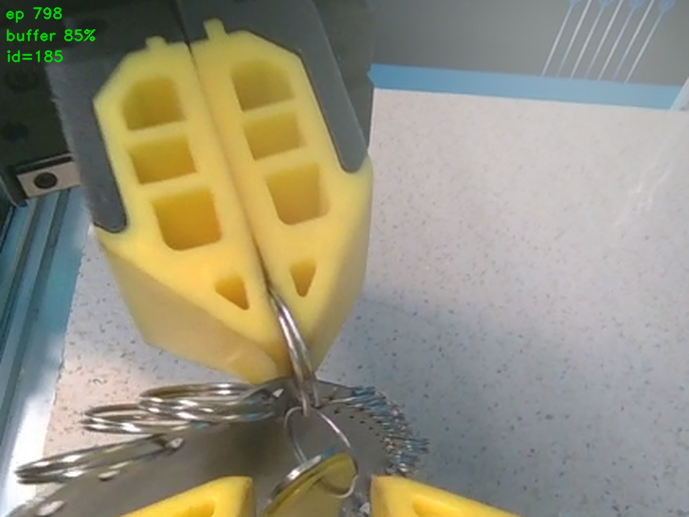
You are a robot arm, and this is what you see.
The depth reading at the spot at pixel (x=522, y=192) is 57.2 centimeters.
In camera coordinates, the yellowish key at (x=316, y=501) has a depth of 11.0 centimeters.
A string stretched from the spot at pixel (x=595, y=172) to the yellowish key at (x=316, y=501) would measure 57.7 centimeters.
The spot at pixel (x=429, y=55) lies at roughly 73.3 centimeters from the camera.
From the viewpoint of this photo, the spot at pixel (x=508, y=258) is 50.3 centimeters away.
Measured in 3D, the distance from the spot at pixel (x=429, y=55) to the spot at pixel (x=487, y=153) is 18.4 centimeters.
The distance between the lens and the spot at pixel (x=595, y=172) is 61.8 centimeters.
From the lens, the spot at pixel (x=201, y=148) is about 11.2 centimeters away.
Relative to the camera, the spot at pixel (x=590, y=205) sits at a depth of 57.6 centimeters.
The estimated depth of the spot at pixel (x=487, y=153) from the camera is 61.0 centimeters.
